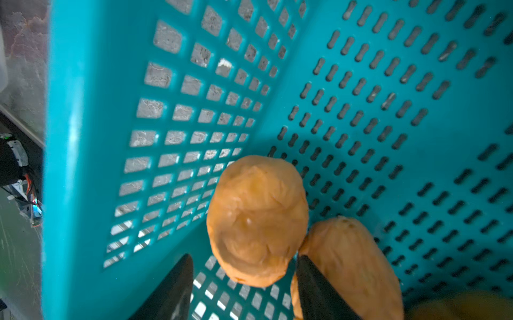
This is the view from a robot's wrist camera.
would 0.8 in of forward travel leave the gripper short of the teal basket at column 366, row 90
Yes
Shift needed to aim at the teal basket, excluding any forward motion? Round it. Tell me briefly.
Move 3 in to the right and 3 in up.
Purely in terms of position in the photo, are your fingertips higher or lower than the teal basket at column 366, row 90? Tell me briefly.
The fingertips are lower in the photo.
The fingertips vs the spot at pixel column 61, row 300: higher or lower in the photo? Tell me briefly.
In the photo, the fingertips appear higher than the spot at pixel column 61, row 300.
